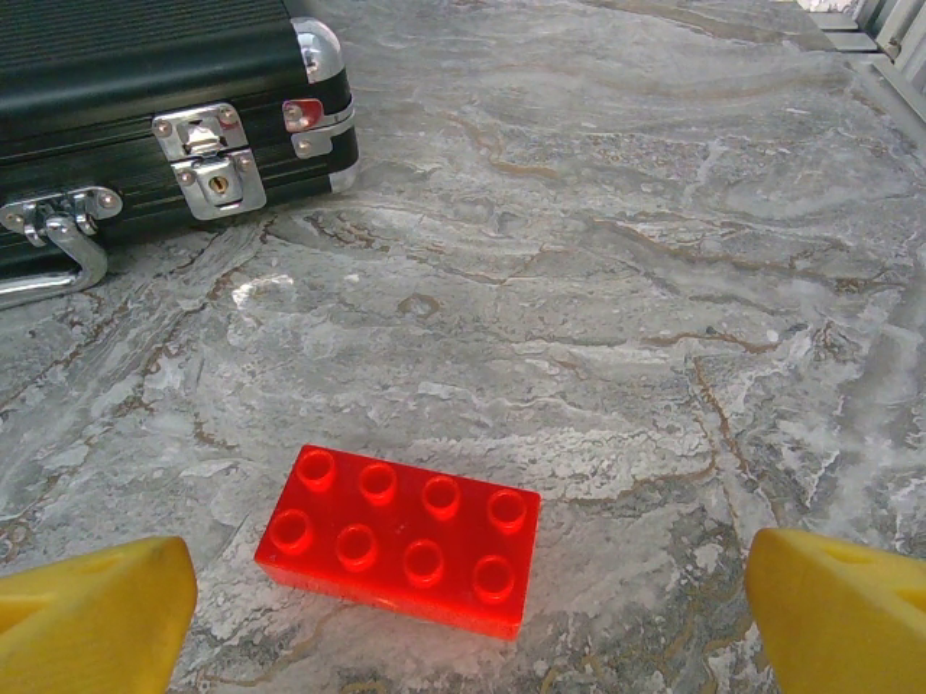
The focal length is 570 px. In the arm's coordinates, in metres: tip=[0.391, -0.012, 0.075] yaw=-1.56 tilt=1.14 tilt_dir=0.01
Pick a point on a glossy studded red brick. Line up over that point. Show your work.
Glossy studded red brick: pixel (401, 540)
Where the gripper would land: (471, 623)
Gap right in the image ≈ -0.017 m
Gap up in the image ≈ 0.018 m
Image right, in the arm's axes = (cos(yaw), sin(yaw)) = (cos(-1.56), sin(-1.56)) = (0.011, -1.000)
Image up, in the arm's axes = (-sin(yaw), cos(yaw)) = (1.000, 0.011)
Move = gap right * image right + gap up * image up = -0.017 * (0.011, -1.000) + 0.018 * (1.000, 0.011) = (0.018, 0.017) m
New position = tip + move = (0.391, -0.012) + (0.018, 0.017) = (0.409, 0.005) m
Length of the move = sqrt(0.018^2 + 0.017^2) = 0.025 m
Already lined up (within 0.02 m)? 0.025 >= 0.02, so no
